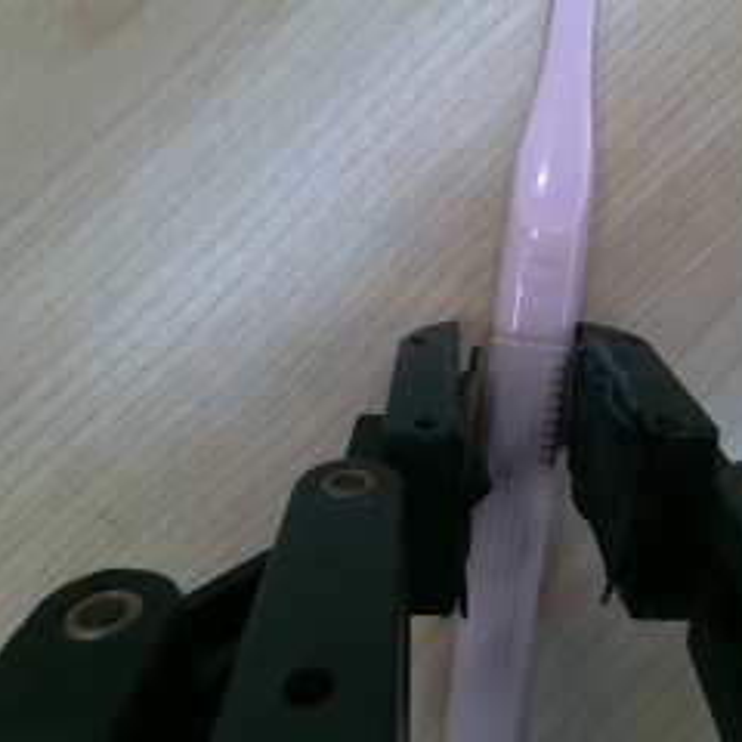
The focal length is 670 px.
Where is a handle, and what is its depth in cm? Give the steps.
Pixel: (545, 187)
Edges: (487, 366), (560, 376)
Apparent size = sqrt((560 - 487)^2 + (376 - 366)^2) = 74 px
Physical size ≈ 1.0 cm
Distance = focal length * physical size / apparent size = 670 * 1.0 / 74 = 9.1 cm
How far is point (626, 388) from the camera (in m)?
0.08
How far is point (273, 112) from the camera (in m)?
0.10
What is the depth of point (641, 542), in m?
0.08
